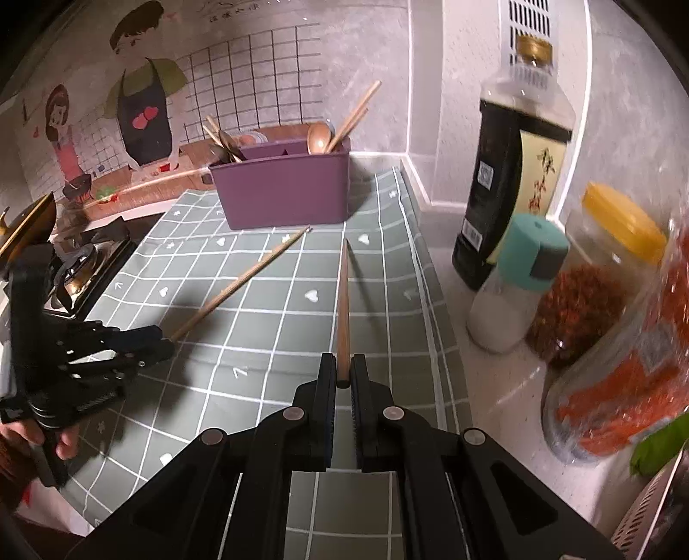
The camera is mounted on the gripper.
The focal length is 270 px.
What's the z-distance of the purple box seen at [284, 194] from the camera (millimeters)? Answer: Estimated at 323 millimeters.
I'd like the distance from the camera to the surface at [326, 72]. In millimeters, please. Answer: Depth: 323 millimeters.
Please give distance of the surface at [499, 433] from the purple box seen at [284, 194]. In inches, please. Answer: ~13.8 inches
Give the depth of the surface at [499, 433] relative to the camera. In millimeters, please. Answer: That's 161 millimeters.
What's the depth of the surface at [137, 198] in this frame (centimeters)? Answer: Depth: 48.1 centimeters.
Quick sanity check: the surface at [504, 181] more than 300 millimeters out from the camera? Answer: Nope.
